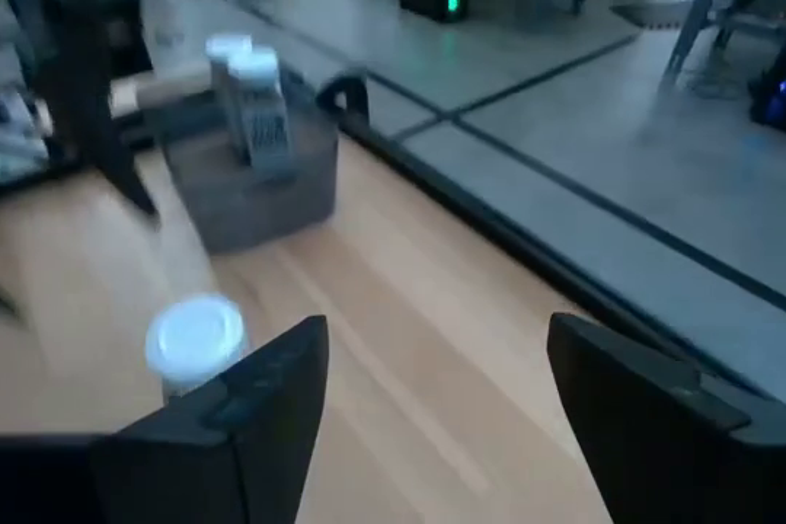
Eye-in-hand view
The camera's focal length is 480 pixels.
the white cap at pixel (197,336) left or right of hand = Left.
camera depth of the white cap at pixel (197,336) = 21.5 centimeters.
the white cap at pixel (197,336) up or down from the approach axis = Down.
